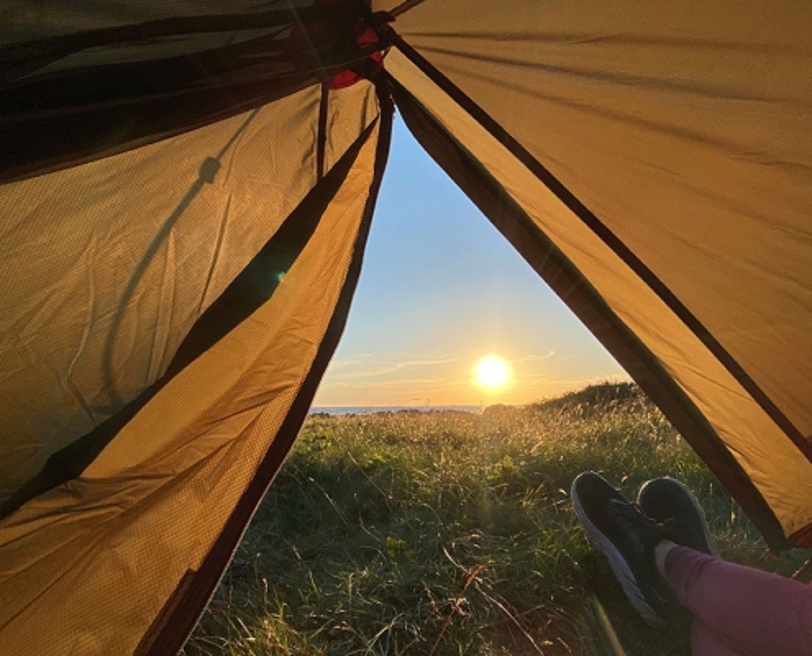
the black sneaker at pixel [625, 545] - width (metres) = 0.09
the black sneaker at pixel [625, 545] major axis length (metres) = 0.26
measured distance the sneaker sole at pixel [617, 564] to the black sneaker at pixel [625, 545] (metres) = 0.04
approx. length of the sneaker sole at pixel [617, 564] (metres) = 0.24
